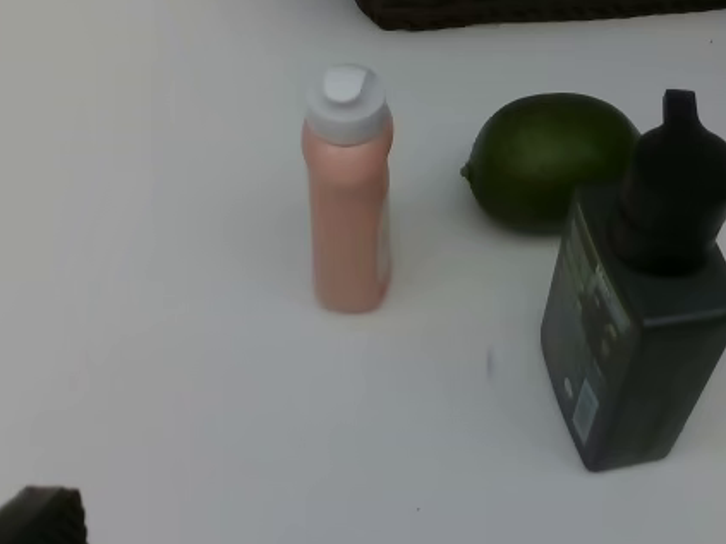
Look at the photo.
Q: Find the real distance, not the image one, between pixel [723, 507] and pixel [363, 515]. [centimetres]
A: 13.3 centimetres
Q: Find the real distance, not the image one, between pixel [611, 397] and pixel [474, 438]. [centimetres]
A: 7.6 centimetres
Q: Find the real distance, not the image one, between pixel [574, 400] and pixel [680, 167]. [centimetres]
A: 12.4 centimetres
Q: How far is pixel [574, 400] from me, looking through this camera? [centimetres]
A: 38.6 centimetres
